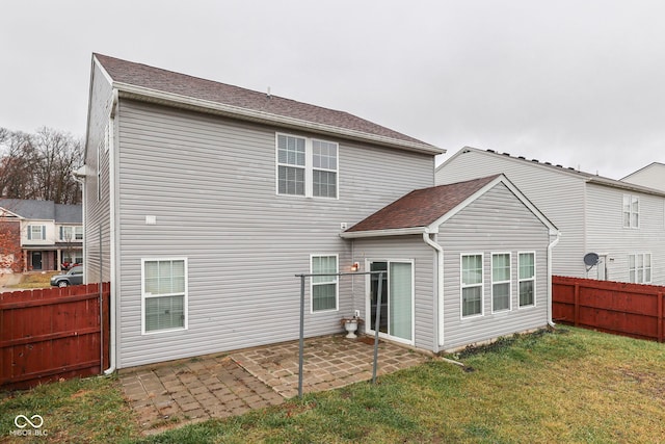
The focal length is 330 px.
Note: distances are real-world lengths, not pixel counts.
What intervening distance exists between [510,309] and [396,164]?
5.06 m

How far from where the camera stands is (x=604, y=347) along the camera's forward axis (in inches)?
305

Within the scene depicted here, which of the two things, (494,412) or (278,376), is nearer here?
(494,412)

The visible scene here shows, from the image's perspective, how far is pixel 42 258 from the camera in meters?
33.0

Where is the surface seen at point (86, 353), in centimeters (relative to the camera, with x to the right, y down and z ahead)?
(-441, 235, 594)

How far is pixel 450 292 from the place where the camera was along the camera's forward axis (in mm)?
7148

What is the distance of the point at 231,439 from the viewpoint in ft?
12.6

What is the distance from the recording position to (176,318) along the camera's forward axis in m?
6.73

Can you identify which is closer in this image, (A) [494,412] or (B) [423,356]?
(A) [494,412]

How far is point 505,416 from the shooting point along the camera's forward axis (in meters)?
4.47

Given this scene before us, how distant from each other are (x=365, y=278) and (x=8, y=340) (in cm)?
698

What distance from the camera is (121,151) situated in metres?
6.28

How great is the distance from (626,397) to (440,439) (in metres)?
3.49

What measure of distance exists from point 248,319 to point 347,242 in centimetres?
327

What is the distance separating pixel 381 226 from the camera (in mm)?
8172

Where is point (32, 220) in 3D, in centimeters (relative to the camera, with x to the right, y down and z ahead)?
(-2882, -10, 3183)

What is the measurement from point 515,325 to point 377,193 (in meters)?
5.03

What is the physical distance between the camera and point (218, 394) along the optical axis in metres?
5.15

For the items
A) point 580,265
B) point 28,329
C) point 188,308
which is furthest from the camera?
point 580,265

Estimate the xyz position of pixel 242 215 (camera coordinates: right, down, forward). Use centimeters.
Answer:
(-206, -14, 758)

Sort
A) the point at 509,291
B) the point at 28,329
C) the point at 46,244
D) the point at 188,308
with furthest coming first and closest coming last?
the point at 46,244, the point at 509,291, the point at 188,308, the point at 28,329

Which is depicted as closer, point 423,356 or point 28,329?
point 28,329

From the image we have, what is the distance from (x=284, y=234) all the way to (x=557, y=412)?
19.9 feet
